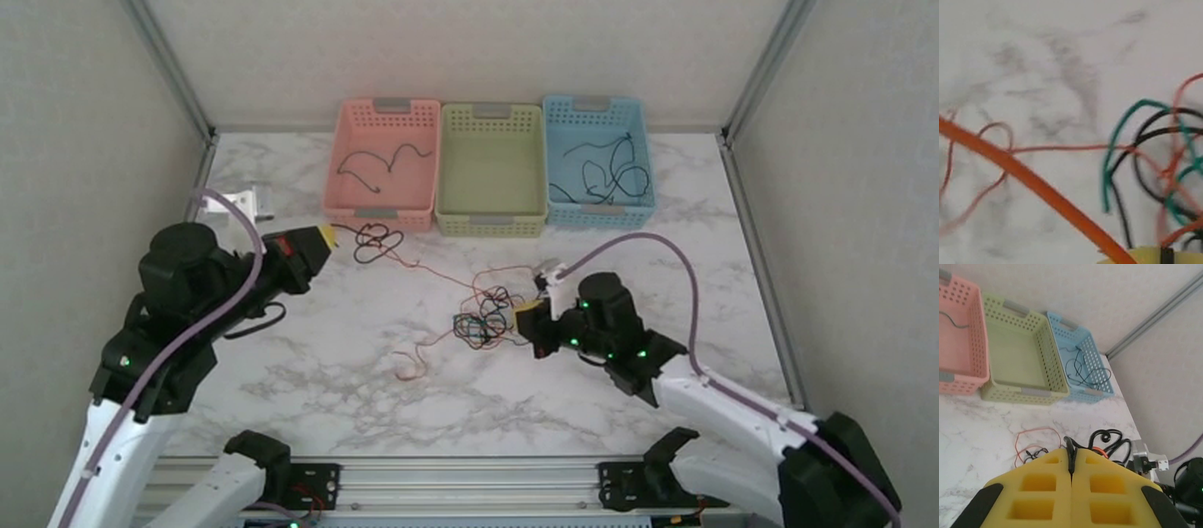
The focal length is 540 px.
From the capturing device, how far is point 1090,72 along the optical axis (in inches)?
11.46

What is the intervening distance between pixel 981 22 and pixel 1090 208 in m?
0.161

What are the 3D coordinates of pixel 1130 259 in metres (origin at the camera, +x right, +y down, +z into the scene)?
(0.009, 0.018, 0.080)

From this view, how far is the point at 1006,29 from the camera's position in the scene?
34.1 centimetres

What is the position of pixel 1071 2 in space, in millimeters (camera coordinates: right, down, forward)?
(0, -79, 323)

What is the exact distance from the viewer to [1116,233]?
243 millimetres

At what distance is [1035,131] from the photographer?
0.292m

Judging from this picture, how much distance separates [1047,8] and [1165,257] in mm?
265

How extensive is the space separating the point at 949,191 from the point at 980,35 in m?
0.104

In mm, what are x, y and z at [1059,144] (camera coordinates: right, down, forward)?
(-5, 6, 280)

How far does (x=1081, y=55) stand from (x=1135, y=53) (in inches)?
1.34

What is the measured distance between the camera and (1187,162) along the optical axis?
24.0 centimetres

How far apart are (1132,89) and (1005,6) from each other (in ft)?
0.408

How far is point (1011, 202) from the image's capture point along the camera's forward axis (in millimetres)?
279

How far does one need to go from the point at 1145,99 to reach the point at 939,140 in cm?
12.7

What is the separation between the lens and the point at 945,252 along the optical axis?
11.26 inches

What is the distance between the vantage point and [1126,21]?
0.296 metres

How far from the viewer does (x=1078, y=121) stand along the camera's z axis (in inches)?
11.05
